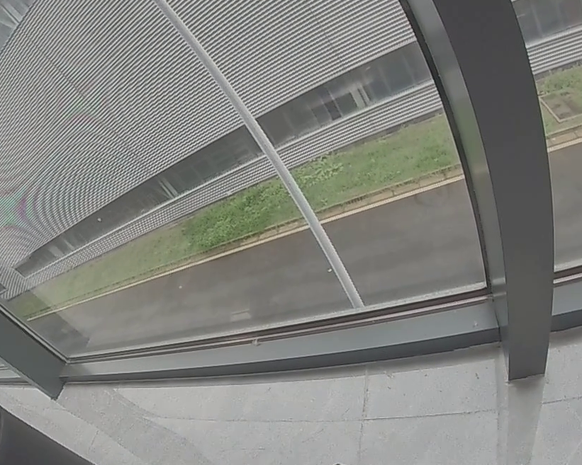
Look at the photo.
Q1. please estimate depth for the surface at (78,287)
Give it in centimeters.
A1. 84.4 cm

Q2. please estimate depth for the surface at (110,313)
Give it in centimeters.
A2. 89.9 cm

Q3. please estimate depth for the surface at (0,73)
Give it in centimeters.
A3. 48.8 cm

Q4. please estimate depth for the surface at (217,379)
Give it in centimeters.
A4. 86.3 cm

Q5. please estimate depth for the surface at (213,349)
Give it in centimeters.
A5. 88.7 cm

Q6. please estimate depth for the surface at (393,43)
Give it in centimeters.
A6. 45.5 cm

